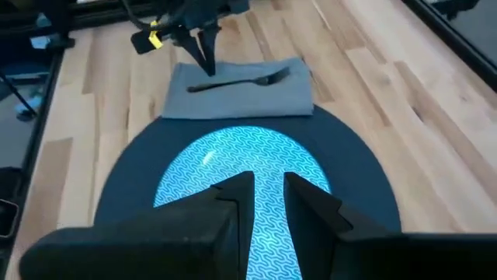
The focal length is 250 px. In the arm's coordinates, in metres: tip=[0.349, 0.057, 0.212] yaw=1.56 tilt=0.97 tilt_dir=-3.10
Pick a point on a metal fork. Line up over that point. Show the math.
Metal fork: pixel (236, 80)
Where the gripper would land: (271, 263)
Offset right in the image: about -0.046 m
Offset up in the image: about 0.286 m
Image right, in the arm's axes = (cos(yaw), sin(yaw)) = (cos(1.56), sin(1.56)) = (0.011, 1.000)
Image up, in the arm's axes = (-sin(yaw), cos(yaw)) = (-1.000, 0.011)
Move = offset right * image right + offset up * image up = -0.046 * (0.011, 1.000) + 0.286 * (-1.000, 0.011) = (-0.287, -0.043) m
New position = tip + move = (0.349, 0.057) + (-0.287, -0.043) = (0.062, 0.014) m
Length of the move = sqrt((-0.287)^2 + (-0.043)^2) = 0.290 m
Lined up already (within 0.02 m)? 0.290 >= 0.02, so no
